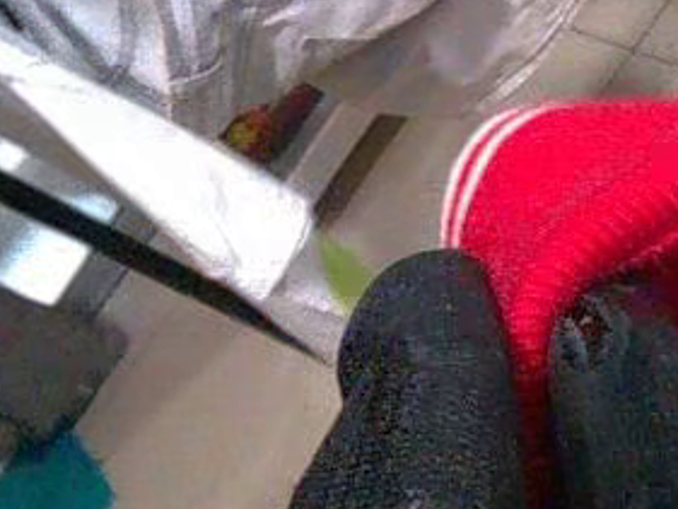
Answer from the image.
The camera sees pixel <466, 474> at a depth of 6.3 cm.
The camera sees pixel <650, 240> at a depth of 8.0 cm.
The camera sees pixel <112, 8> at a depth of 68.7 cm.
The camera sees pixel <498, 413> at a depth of 6.8 cm.
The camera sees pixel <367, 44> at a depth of 69.7 cm.
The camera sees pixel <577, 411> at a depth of 6.9 cm.
